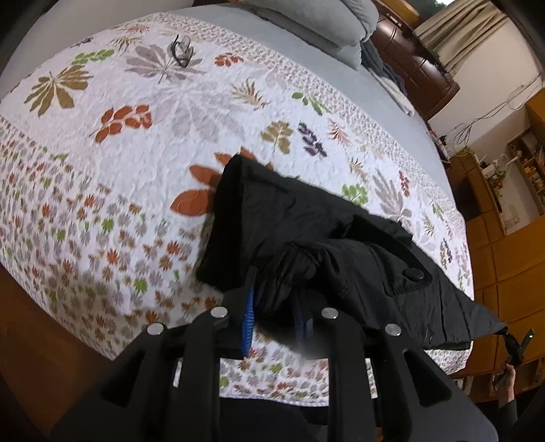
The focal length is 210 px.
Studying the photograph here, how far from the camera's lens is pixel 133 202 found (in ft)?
0.538

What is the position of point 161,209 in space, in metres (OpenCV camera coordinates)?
(-0.107, -0.013, 0.178)

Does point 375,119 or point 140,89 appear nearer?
point 140,89

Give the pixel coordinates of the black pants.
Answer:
[341,245]

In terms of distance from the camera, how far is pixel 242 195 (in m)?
0.182

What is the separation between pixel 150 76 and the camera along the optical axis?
0.752 ft

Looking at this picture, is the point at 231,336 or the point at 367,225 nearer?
the point at 231,336

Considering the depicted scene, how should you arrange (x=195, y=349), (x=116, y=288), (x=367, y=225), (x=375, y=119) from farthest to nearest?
1. (x=375, y=119)
2. (x=367, y=225)
3. (x=116, y=288)
4. (x=195, y=349)

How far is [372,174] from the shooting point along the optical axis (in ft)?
1.490

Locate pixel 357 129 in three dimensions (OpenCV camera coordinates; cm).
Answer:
(23.7, -27.0, 51.9)

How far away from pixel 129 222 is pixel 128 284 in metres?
0.056

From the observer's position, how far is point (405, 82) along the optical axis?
121.9 centimetres

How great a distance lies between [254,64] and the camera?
39.6 centimetres

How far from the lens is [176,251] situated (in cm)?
17.4

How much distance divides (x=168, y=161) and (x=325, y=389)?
333 millimetres

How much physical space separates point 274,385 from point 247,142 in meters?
0.305

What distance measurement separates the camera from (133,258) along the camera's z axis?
0.150 meters

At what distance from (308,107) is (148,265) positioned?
443 mm
